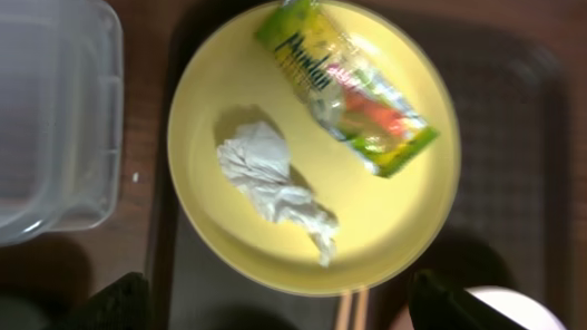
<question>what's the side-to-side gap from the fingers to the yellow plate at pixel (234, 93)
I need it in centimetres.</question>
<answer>It's 2.8 centimetres left.</answer>
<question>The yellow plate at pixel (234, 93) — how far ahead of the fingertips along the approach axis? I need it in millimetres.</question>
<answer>160 millimetres forward.</answer>
